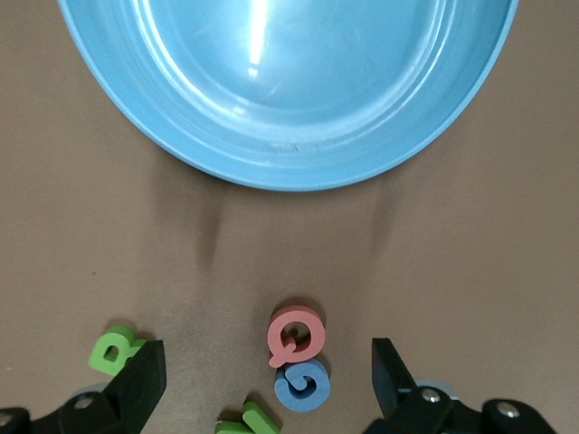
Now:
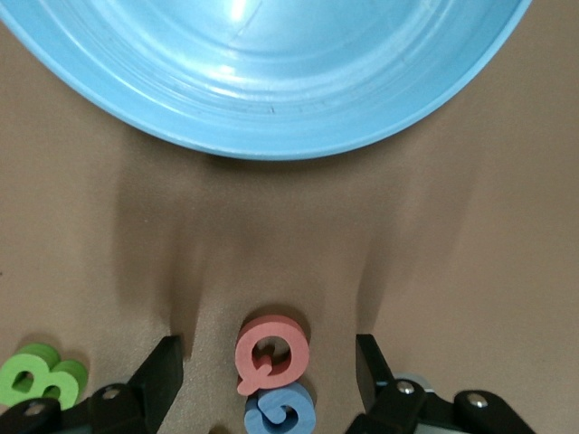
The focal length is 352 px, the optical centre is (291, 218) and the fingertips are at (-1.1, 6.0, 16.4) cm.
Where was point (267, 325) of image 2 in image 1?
[292, 313]
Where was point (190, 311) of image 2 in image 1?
[231, 302]
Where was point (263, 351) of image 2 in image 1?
[289, 333]
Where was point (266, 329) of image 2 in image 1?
[291, 316]
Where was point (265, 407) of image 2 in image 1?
[290, 377]
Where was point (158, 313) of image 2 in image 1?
[207, 303]
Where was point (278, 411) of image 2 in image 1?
[300, 381]
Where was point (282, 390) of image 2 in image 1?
[304, 364]
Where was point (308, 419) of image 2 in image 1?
[324, 388]
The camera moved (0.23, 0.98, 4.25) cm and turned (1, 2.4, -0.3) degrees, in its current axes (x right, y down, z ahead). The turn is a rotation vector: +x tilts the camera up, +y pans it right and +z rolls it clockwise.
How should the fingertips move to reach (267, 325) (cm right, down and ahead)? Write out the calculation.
Match in image 1: (292, 313)
Lens distortion: small
With the camera's turn undone = (292, 313) rotated by (-1, -2.4, 0.3) degrees = (277, 320)
Parallax in x = 277 - 267 = 10 px
Pixels from centre = 277 - 291 = -14 px
Depth = (focal length * move right - pixels from centre * move ahead) / parallax = (352 * 0.23 - (-14) * 4.25) / 10 = (80.96 - (-59.5)) / 10 = 140.46 / 10 = 14.0 cm
Right of the camera = (x - centre x) * depth / focal length = (267 - 291) * 14.0 / 352 = -1.0 cm
Down from the camera = (y - centre y) * depth / focal length = (325 - 218) * 14.0 / 352 = 4.3 cm
From the fingertips = (right, down, depth) - fingertips = (-1.0, 4.3, 14.0) - (-1.1, 6.0, 16.4) = (0.1, -1.7, -2.4) cm
Would the fingertips close on that exact spot? no
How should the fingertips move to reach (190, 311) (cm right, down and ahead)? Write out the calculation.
Match in image 1: (231, 302)
Lens distortion: small
With the camera's turn undone = (231, 302) rotated by (-1, -2.4, 0.3) degrees = (215, 309)
Parallax in x = 215 - 190 = 25 px
Pixels from centre = 215 - 291 = -76 px
Depth = (focal length * move right - pixels from centre * move ahead) / parallax = (352 * 0.23 - (-76) * 4.25) / 25 = (80.96 - (-323)) / 25 = 403.96 / 25 = 16.2 cm
Right of the camera = (x - centre x) * depth / focal length = (190 - 291) * 16.2 / 352 = -4.6 cm
Down from the camera = (y - centre y) * depth / focal length = (311 - 218) * 16.2 / 352 = 4.3 cm
From the fingertips = (right, down, depth) - fingertips = (-4.6, 4.3, 16.2) - (-1.1, 6.0, 16.4) = (-3.5, -1.7, -0.2) cm
Would the fingertips close on that exact spot? maybe
